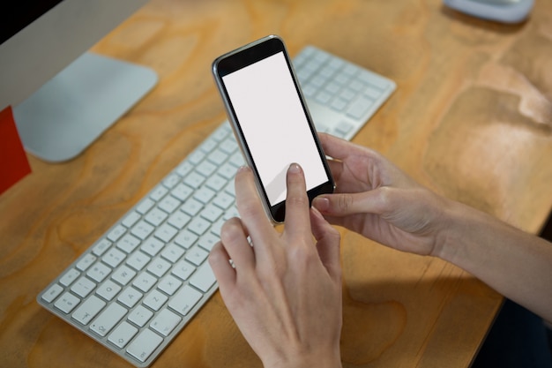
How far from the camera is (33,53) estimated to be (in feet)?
2.43

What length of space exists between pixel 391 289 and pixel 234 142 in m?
0.28

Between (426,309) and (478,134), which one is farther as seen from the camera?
(478,134)

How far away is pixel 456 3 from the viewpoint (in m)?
1.02

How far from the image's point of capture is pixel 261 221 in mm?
547

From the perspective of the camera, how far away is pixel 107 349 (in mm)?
655

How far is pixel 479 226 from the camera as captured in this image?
692mm

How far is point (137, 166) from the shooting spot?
2.74 feet

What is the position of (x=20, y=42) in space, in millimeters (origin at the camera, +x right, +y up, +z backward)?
(-288, 159, -716)

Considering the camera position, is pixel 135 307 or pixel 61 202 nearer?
pixel 135 307

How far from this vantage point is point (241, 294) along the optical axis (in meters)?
0.55

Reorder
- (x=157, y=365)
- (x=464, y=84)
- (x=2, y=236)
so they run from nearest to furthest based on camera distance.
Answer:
1. (x=157, y=365)
2. (x=2, y=236)
3. (x=464, y=84)

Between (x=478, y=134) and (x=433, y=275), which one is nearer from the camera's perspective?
(x=433, y=275)

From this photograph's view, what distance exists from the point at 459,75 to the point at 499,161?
17cm

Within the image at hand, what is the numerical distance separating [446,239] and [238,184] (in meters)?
0.26

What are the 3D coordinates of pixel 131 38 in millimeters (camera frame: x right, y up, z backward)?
(-231, 233, -1016)

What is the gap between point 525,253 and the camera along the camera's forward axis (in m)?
0.68

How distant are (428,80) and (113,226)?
19.5 inches

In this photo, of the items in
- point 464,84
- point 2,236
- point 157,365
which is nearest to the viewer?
point 157,365

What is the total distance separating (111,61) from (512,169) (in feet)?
1.97

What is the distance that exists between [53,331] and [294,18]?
0.62 metres

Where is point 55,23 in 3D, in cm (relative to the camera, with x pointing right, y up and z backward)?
(-26, 19, -75)

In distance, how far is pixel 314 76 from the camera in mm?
914
